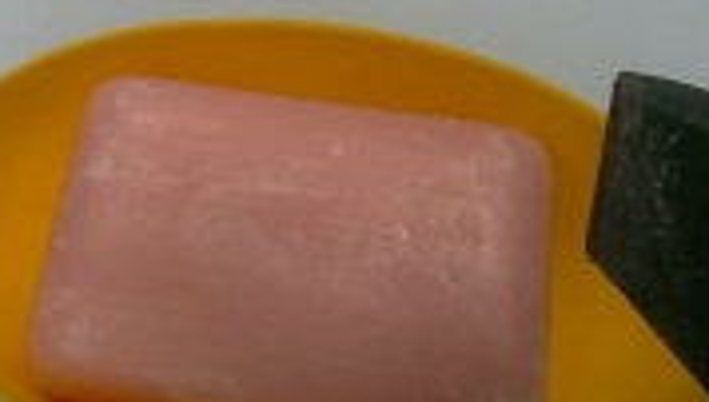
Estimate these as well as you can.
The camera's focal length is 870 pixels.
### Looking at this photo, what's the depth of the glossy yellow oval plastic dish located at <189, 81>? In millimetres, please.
Roughly 140 millimetres.

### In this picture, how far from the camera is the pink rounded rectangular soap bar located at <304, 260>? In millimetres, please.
I'd estimate 130 millimetres.

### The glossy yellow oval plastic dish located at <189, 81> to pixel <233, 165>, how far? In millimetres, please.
Roughly 18 millimetres in a straight line.

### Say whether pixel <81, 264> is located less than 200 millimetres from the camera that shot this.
Yep.

